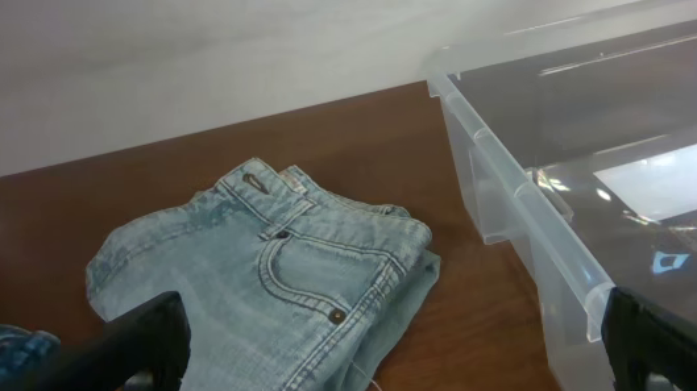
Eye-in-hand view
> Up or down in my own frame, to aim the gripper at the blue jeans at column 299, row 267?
Shift down.
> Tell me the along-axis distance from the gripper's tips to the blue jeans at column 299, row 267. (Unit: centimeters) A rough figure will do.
Still 17 centimeters.
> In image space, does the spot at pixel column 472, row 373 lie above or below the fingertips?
In the photo, the spot at pixel column 472, row 373 is below the fingertips.
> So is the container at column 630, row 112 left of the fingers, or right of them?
right
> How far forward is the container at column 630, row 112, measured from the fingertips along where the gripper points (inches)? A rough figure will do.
That'd be 12 inches.
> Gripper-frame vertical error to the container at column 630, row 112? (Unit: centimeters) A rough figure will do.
It's 6 centimeters down in the gripper's frame.
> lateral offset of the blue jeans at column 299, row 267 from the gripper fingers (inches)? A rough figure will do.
Approximately 3 inches left.
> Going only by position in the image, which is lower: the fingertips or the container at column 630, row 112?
The fingertips are lower in the image.
